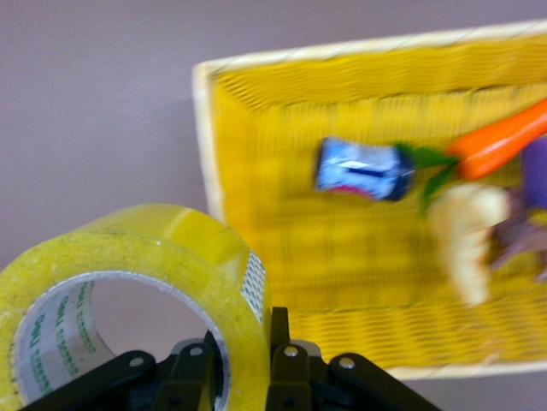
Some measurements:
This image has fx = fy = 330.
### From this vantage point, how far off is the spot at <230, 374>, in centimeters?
roughly 12.4 cm

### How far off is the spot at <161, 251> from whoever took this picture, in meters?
roughly 0.115 m

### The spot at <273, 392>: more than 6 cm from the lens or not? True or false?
true

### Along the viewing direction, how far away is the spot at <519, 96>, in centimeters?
roughly 30.8 cm

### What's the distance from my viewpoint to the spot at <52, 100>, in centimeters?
roughly 32.0 cm

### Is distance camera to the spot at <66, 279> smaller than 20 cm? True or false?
true

